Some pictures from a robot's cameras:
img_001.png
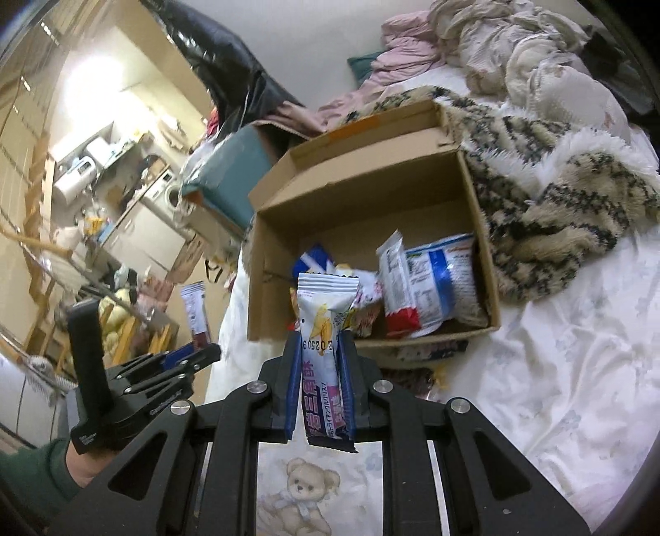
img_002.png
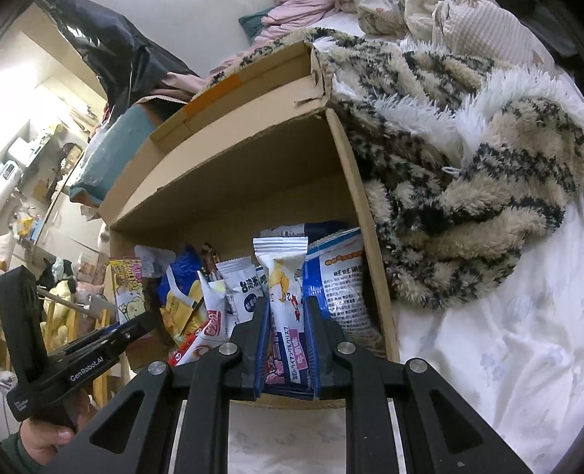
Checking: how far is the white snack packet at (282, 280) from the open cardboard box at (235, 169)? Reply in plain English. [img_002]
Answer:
Best guess: 10.9 centimetres.
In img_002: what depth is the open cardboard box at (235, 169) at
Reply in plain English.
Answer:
18.4 centimetres.
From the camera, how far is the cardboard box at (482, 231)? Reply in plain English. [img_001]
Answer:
18.9 centimetres from the camera.
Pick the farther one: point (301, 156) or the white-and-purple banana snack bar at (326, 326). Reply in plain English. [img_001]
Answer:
Point (301, 156), I'd say.
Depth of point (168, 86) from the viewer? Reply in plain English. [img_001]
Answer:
The depth is 228.6 centimetres.
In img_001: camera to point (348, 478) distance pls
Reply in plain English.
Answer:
It's roughly 21.2 centimetres from the lens.
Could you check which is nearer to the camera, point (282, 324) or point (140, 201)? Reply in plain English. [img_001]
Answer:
Point (282, 324) sits closer.
